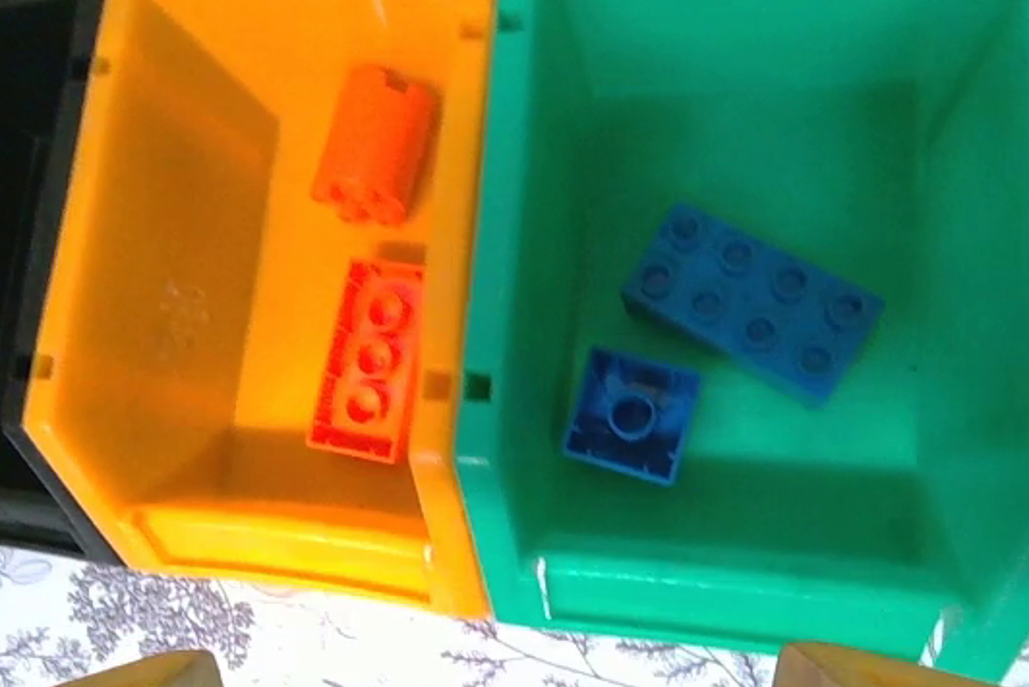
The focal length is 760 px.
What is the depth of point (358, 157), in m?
0.238
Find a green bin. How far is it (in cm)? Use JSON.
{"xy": [863, 99], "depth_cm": 22.6}
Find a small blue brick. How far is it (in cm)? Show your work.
Pixel: (782, 316)
Edges: (648, 251), (855, 356)
Apparent size = √((855 − 648)² + (356 − 251)²) = 232 px
Physical size ≈ 6.2 cm
Distance from the camera = focal length × physical size ÷ apparent size = 760 × 6.2 ÷ 232 = 20.3 cm
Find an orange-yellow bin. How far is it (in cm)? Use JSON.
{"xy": [194, 297], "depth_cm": 24.6}
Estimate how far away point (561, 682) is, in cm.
22.7
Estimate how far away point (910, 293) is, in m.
0.214
